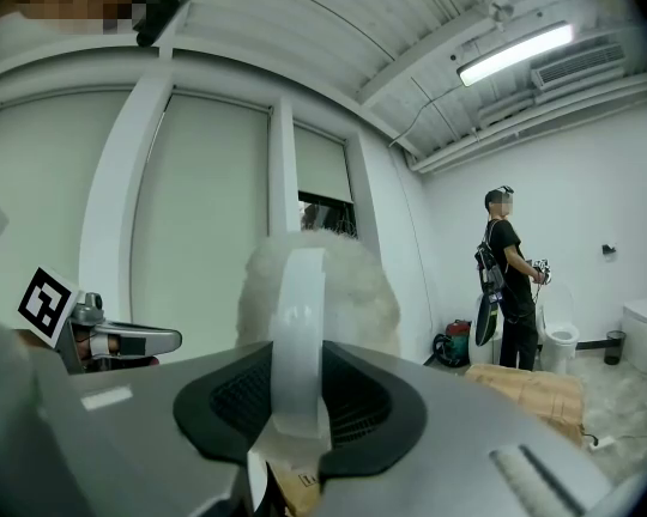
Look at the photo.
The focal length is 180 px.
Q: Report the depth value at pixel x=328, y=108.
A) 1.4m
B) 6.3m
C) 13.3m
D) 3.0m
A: A) 1.4m
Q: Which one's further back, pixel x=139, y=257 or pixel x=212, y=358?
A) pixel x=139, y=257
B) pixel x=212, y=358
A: A) pixel x=139, y=257
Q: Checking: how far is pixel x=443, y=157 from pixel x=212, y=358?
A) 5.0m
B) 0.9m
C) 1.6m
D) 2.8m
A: D) 2.8m
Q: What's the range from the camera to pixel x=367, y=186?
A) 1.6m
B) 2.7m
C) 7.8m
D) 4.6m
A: A) 1.6m
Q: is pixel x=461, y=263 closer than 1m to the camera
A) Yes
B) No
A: B) No
